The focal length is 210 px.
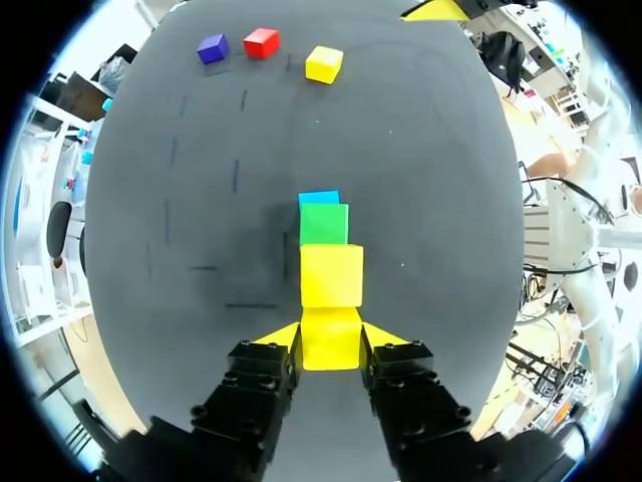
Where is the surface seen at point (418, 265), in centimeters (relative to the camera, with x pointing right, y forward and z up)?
(8.9, 19.9, -2.0)

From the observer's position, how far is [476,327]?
0.696ft

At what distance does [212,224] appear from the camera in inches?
7.01

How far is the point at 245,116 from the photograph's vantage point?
6.91 inches

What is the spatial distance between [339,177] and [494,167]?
21.6 cm

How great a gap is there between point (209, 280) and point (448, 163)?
282 mm

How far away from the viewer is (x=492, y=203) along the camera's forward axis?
206 mm

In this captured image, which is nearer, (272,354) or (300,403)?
(272,354)

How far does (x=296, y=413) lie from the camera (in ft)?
0.639

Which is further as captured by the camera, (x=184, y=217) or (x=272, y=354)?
(x=184, y=217)

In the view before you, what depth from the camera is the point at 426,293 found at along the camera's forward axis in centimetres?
20.1

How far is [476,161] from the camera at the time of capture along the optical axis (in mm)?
202

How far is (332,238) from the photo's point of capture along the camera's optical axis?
0.428 ft

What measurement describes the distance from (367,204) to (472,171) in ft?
0.485

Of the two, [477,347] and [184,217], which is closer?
[184,217]

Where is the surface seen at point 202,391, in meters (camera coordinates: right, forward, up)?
(-0.162, 0.182, -0.184)

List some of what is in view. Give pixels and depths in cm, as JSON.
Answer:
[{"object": "yellow cube", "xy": [331, 340], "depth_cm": 10.1}]
